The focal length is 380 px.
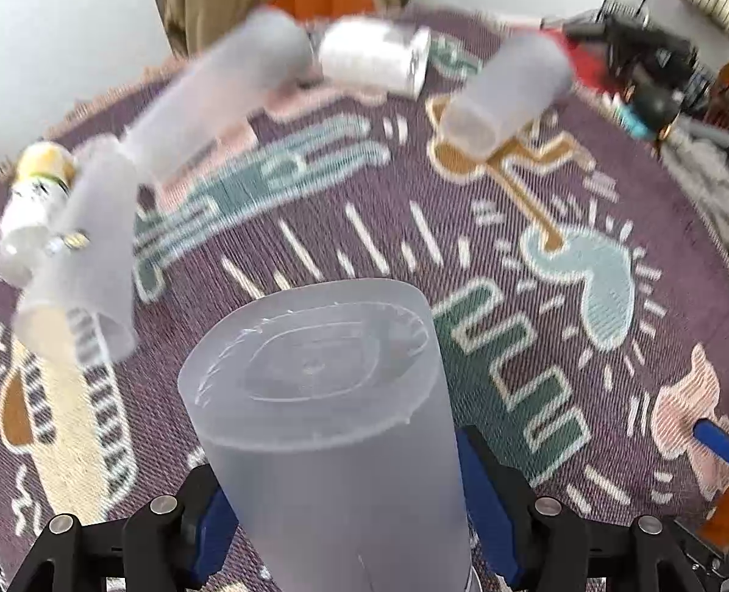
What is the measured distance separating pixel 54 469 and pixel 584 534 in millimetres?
310

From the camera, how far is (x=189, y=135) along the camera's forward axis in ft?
0.880

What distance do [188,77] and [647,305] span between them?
1.403ft

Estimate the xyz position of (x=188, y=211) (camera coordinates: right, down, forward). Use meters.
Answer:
(-0.136, -0.068, 0.266)

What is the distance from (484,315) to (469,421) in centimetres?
7.2

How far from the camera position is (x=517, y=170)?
0.980ft

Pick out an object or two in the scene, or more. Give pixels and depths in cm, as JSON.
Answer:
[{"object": "desk", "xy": [473, 288], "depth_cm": 25.1}]

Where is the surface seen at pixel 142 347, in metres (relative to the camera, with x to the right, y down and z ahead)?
(-0.151, 0.032, 0.223)

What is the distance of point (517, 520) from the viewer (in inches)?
2.63

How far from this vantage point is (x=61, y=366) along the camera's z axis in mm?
212

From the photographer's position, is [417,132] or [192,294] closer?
[192,294]

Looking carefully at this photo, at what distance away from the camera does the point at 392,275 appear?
250mm

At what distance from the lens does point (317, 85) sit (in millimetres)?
332

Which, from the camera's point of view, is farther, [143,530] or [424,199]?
[424,199]

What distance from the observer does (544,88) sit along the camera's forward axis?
286 mm

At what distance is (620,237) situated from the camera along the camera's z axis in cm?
28.1

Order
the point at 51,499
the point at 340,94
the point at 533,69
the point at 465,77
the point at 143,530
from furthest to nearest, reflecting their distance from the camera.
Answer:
1. the point at 465,77
2. the point at 340,94
3. the point at 533,69
4. the point at 51,499
5. the point at 143,530

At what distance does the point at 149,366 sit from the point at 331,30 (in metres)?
0.320
